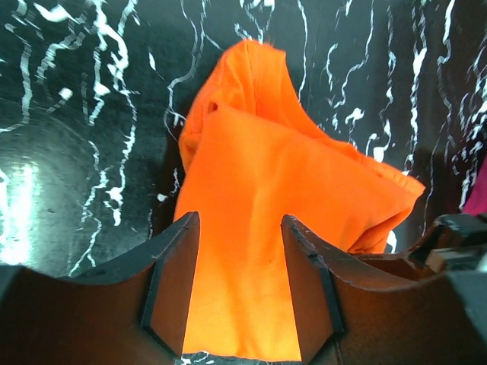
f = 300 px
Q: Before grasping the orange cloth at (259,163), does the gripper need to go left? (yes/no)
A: No
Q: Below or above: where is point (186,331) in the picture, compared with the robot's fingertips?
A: Point (186,331) appears below the robot's fingertips in the picture.
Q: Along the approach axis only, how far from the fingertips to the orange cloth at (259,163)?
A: 5 centimeters in the pointing direction.
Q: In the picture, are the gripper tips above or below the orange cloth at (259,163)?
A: The gripper tips appear below the orange cloth at (259,163) in the picture.
